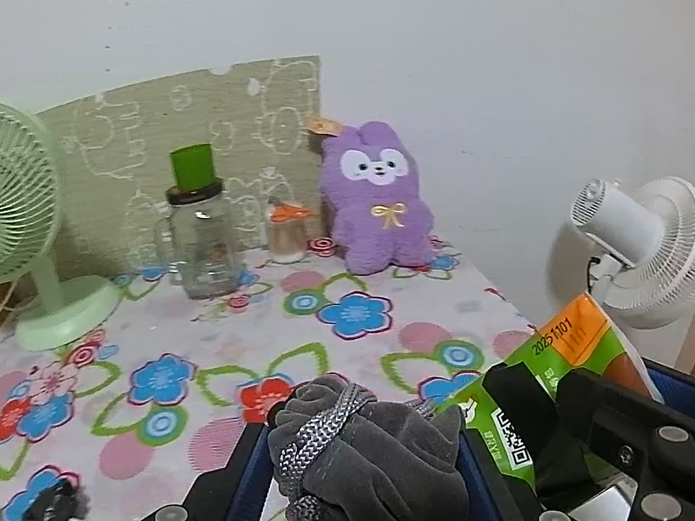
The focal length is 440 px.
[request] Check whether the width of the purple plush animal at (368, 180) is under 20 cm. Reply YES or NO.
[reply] YES
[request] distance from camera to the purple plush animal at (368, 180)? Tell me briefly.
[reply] The depth is 53.7 cm.
